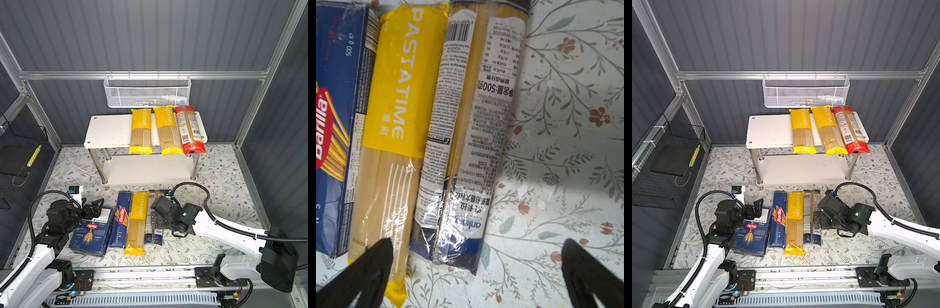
The left/right gap between the gripper fingers and the yellow bag @ x=399, y=93 measures 0.079 m left.
The left/right displacement of the navy-ended bag @ x=473, y=120 relative to the tool tip is 0.001 m left.
From the hand camera's perspective, the navy-ended bag @ x=473, y=120 is offset from the gripper centerline by 0.035 m up.
In the pointing direction, the distance still to close between the jaws and the navy-ended bag @ x=473, y=120 is 0.104 m.
